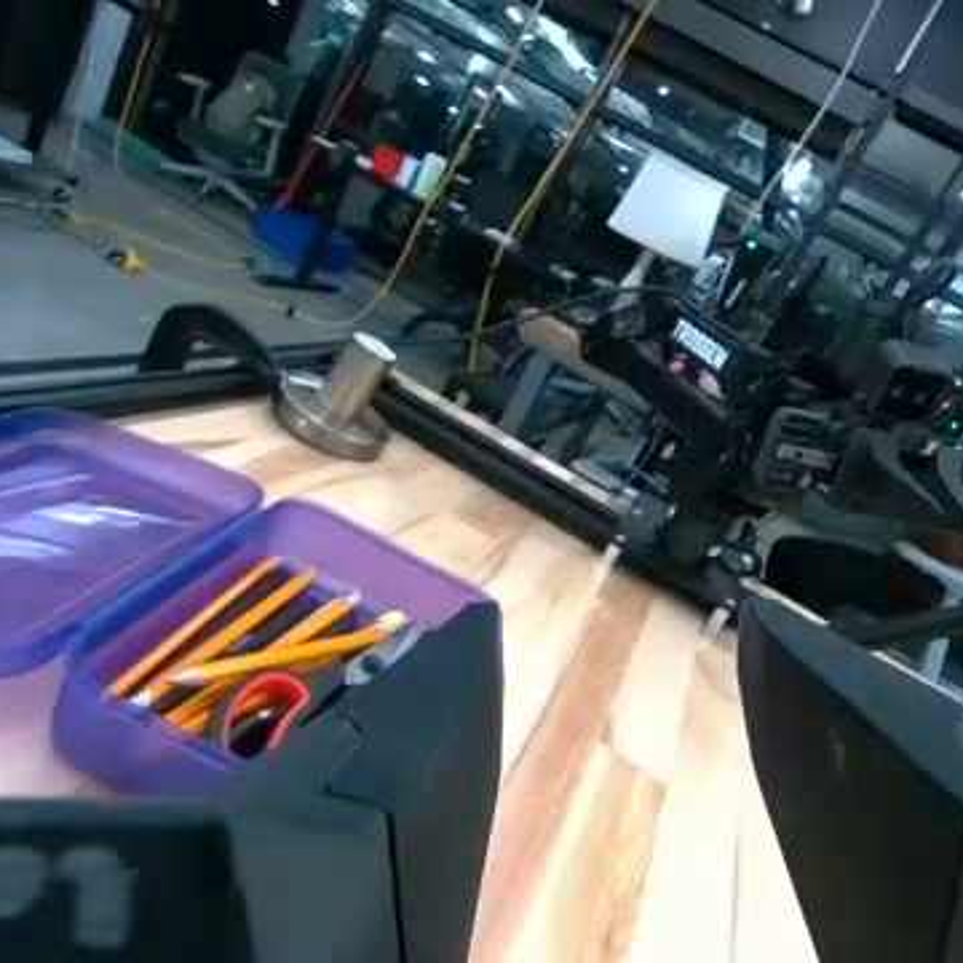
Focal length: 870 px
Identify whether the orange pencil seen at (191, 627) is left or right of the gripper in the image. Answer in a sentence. To bring the tool in line with the orange pencil seen at (191, 627), nudge it left.
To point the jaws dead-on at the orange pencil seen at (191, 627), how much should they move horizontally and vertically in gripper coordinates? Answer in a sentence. In the tool frame, pointing the fingers straight at the orange pencil seen at (191, 627) calls for a shift of 17.0 cm to the left and 13.1 cm down.
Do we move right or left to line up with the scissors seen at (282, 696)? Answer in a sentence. To line up with the scissors seen at (282, 696), the gripper must shift left.
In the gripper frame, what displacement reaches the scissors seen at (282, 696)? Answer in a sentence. Measured from the fingertips in the gripper frame, the scissors seen at (282, 696) lies 11.8 cm to the left, 13.9 cm down and 19.8 cm forward.
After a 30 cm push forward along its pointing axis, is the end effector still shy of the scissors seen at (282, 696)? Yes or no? No
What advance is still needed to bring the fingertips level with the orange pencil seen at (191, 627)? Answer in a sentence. The approach-axis offset between the TCP and the orange pencil seen at (191, 627) is 24.1 cm.
